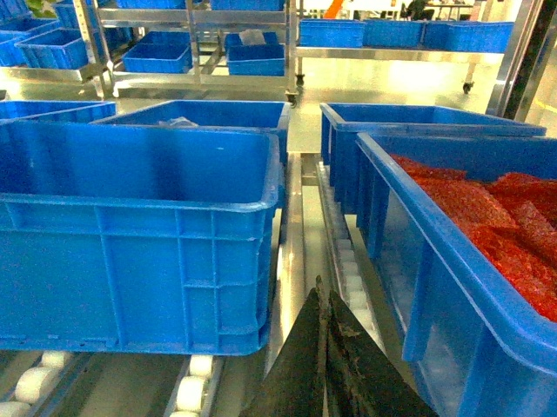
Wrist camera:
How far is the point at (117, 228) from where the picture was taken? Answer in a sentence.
From where the picture was taken, the point at (117, 228) is about 10.8 inches away.
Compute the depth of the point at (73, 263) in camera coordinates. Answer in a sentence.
The camera sees the point at (73, 263) at a depth of 11.4 inches.
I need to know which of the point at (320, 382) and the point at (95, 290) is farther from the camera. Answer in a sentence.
When the point at (320, 382) and the point at (95, 290) are compared by camera distance, the farther is the point at (95, 290).
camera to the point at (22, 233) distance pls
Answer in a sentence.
In camera coordinates, the point at (22, 233) has a depth of 10.9 inches.
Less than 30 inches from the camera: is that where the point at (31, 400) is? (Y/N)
Y
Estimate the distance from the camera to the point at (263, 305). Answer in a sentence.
In this image, the depth of the point at (263, 305) is roughly 13.2 inches.
